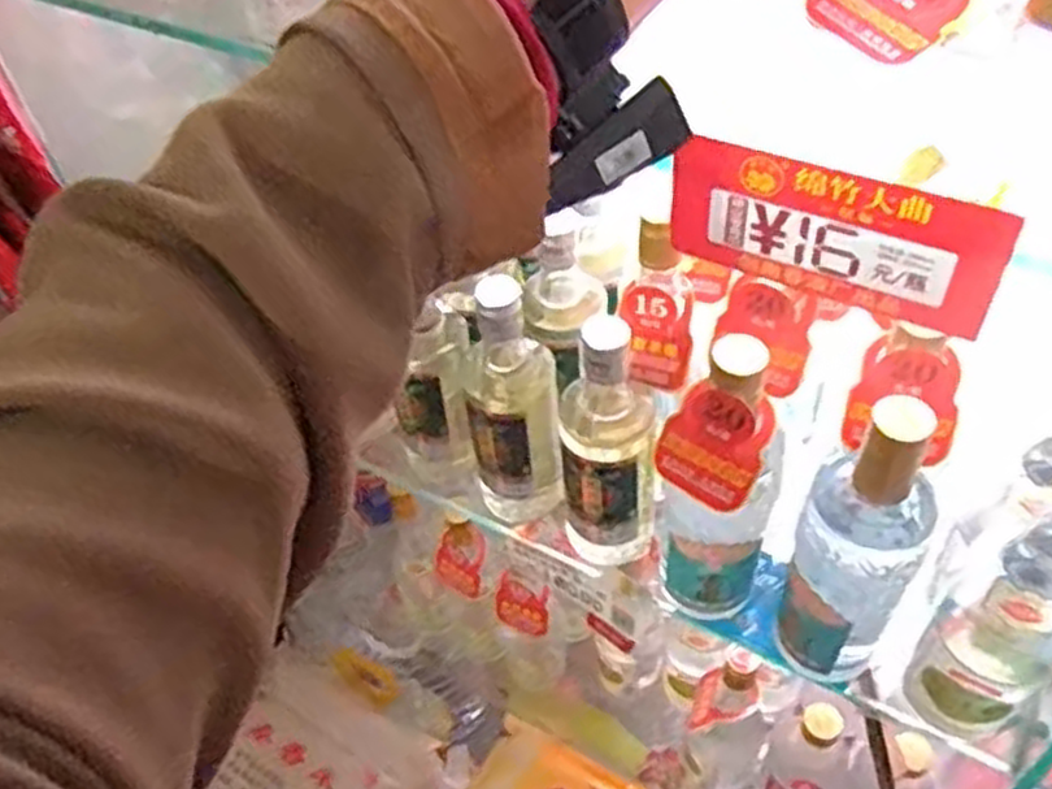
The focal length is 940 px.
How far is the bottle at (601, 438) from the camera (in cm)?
64.9
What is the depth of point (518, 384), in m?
0.641
